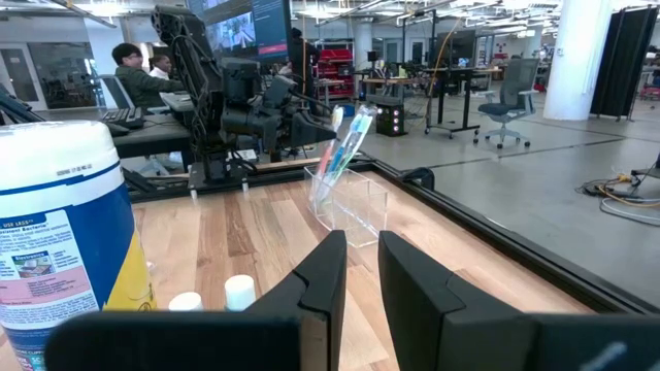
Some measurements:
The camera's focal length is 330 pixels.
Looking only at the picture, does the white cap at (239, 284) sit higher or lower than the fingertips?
lower
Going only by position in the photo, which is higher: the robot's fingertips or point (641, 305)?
the robot's fingertips
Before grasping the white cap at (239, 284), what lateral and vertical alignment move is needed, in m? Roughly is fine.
left 0.08 meters; down 0.11 meters
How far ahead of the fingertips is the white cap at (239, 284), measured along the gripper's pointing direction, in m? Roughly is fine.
~0.12 meters
